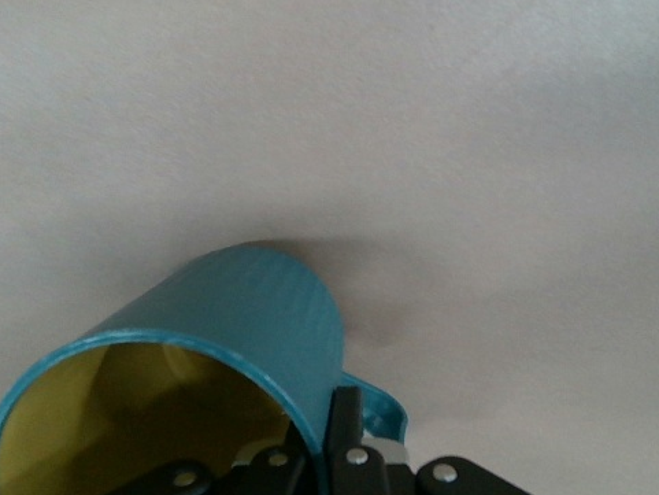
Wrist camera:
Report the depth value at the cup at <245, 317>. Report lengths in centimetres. around 14.3 centimetres
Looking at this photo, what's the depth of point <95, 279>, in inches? around 8.9 inches
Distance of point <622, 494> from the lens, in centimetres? around 22.9 centimetres
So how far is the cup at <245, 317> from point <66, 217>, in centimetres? around 11.9 centimetres
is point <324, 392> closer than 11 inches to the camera yes
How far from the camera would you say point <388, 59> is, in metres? around 0.195 metres
